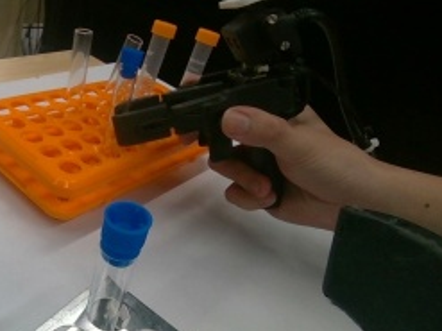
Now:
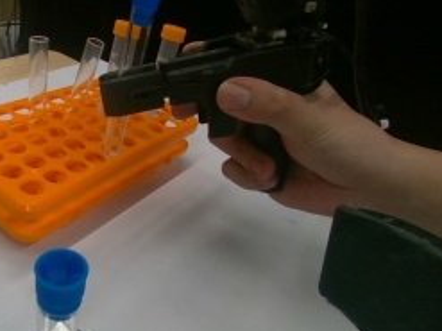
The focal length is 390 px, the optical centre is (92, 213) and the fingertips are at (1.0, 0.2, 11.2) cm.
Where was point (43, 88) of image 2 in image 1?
[82, 80]
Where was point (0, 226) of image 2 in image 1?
[35, 203]
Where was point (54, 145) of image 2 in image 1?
[89, 132]
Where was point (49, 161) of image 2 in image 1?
[84, 146]
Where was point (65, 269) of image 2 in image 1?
[129, 219]
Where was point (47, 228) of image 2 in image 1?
[80, 207]
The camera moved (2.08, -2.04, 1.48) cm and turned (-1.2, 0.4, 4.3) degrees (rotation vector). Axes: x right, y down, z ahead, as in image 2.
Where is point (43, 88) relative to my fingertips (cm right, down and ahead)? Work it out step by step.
Same point in image 1: (82, 80)
Lens distortion: small
Without the rotation = (82, 80) rotated by (1.2, -0.4, -4.3) degrees = (69, 72)
Parallax in x = 69 - 43 = 26 px
Pixels from centre = 69 - 92 = -23 px
Depth = (focal length * move right - pixels from centre * move ahead) / parallax = (390 * 2.08 - (-23) * 1.48) / 26 = (811.2 - (-34.04)) / 26 = 845.24 / 26 = 32.5 cm
Right of the camera = (x - centre x) * depth / focal length = (43 - 92) * 32.5 / 390 = -4.1 cm
Down from the camera = (y - centre y) * depth / focal length = (88 - 213) * 32.5 / 390 = -10.4 cm
From the fingertips = (right, down, depth) - fingertips = (-4.1, -10.4, 32.5) - (1.0, 0.2, 11.2) = (-5.1, -10.6, 21.3) cm
Between the fingers? no
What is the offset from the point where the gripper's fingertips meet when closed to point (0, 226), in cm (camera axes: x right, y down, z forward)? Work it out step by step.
Same point in image 1: (35, 203)
Lens distortion: small
Without the rotation = (35, 203) rotated by (1.2, -0.4, -4.3) degrees = (31, 199)
Parallax in x = 31 - 0 = 31 px
Pixels from centre = 31 - 92 = -61 px
Depth = (focal length * move right - pixels from centre * move ahead) / parallax = (390 * 2.08 - (-61) * 1.48) / 31 = (811.2 - (-90.28)) / 31 = 901.48 / 31 = 29.1 cm
Right of the camera = (x - centre x) * depth / focal length = (0 - 92) * 29.1 / 390 = -6.9 cm
Down from the camera = (y - centre y) * depth / focal length = (226 - 213) * 29.1 / 390 = 1.0 cm
From the fingertips = (right, down, depth) - fingertips = (-6.9, 1.0, 29.1) - (1.0, 0.2, 11.2) = (-7.9, 0.8, 17.9) cm
Between the fingers? no
